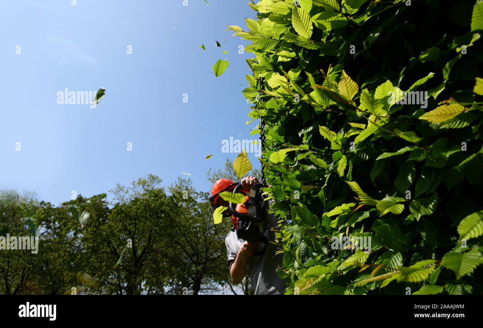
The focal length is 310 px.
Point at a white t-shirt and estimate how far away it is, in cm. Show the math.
Position in the image: (260, 262)
Endpoints: (235, 231), (278, 294)
Span in pixels = √((278 − 235)² + (294 − 231)²) = 76 px
Actual span ≈ 63.6 cm
Distance = focal length × actual span ÷ span in pixels = 310 × 63.6 ÷ 76 = 259.4 cm
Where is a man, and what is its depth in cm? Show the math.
Position in the image: (248, 248)
Endpoints: (223, 179), (268, 294)
Span in pixels = √((268 − 223)² + (294 − 179)²) = 123 px
Actual span ≈ 106.2 cm
Distance = focal length × actual span ÷ span in pixels = 310 × 106.2 ÷ 123 = 267.7 cm
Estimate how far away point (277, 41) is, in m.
1.72
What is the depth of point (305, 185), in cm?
157.5
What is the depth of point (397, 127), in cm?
120.8
